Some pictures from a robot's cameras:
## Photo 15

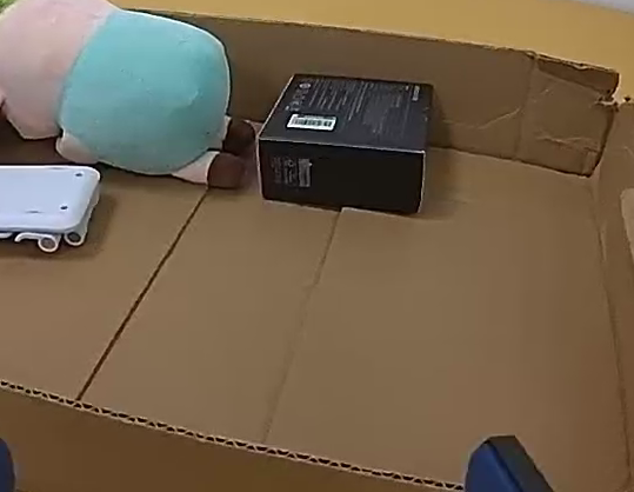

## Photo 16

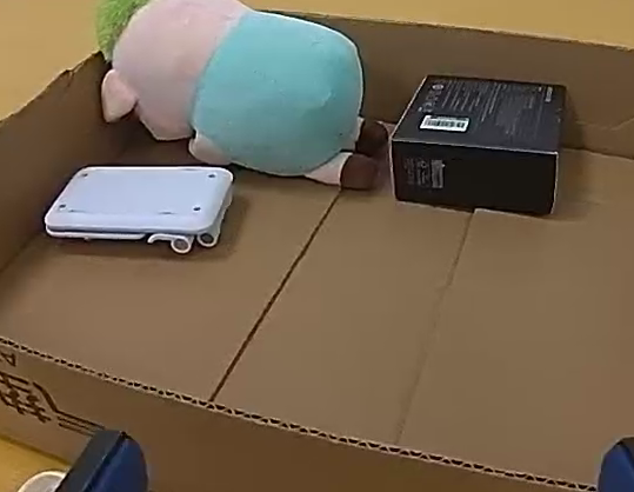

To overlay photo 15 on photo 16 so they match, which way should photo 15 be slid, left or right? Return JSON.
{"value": "right"}
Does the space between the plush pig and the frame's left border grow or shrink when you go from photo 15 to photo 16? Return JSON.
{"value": "grow"}
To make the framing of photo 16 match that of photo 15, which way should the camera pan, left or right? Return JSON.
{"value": "right"}
